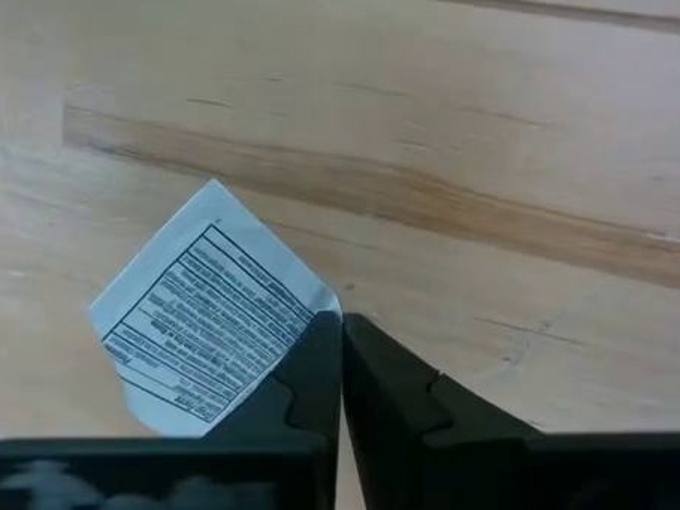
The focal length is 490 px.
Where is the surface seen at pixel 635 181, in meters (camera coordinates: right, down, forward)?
(0.053, -0.013, 0.091)

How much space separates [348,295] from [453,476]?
53 mm

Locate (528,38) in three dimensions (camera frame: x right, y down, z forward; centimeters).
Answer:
(3.4, -3.9, 8.9)

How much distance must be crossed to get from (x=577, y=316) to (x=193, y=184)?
0.083 m

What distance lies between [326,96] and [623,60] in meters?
0.053

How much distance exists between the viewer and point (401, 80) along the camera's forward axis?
0.309 ft

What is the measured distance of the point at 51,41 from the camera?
10.4 centimetres

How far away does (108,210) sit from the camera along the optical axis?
4.33 inches

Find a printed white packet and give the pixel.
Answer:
(209, 308)

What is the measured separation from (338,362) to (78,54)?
88mm

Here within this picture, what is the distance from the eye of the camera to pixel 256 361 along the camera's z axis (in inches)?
4.43

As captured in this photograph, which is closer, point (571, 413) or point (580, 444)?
point (580, 444)

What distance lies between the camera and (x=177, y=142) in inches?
4.09

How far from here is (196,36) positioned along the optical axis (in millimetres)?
99

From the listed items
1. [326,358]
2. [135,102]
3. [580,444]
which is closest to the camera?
[580,444]

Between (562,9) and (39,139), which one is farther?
(39,139)

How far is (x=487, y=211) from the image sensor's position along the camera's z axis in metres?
0.096

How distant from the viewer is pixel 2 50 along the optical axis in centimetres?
10.7
